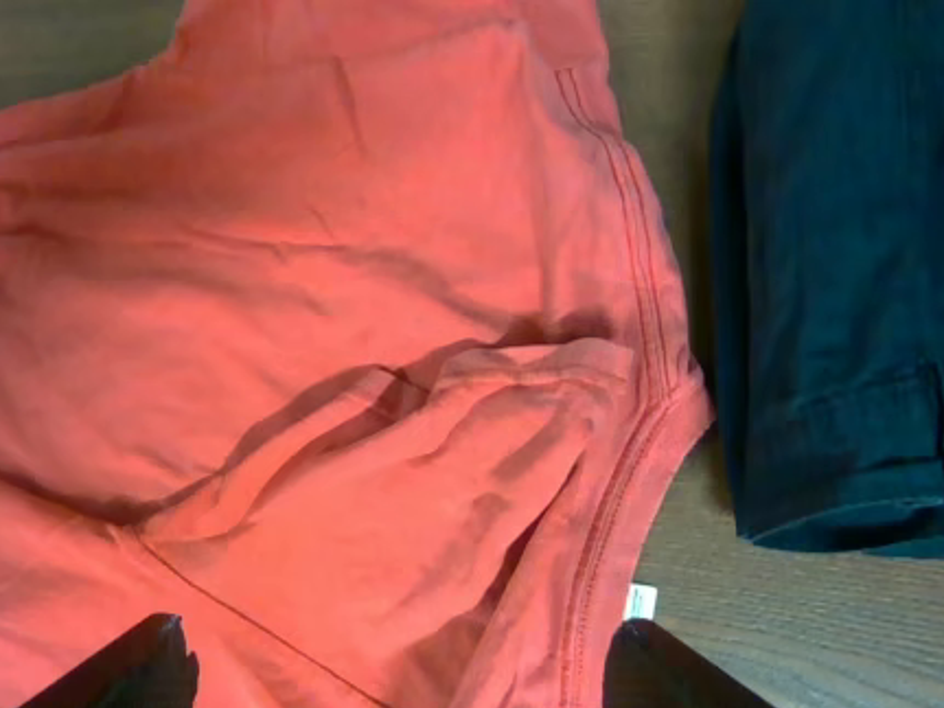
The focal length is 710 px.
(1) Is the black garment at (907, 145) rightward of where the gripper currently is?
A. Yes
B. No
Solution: A
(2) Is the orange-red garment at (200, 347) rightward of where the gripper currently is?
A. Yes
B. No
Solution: B
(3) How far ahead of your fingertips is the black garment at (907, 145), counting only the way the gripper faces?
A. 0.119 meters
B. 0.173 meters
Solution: B
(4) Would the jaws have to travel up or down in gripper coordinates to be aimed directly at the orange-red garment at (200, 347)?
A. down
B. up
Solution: A
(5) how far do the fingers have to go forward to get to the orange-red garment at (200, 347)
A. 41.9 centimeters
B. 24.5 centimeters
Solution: B
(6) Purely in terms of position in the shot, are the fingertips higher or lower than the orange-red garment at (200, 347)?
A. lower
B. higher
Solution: A
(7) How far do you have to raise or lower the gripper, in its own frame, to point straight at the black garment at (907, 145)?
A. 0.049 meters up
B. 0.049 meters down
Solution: A
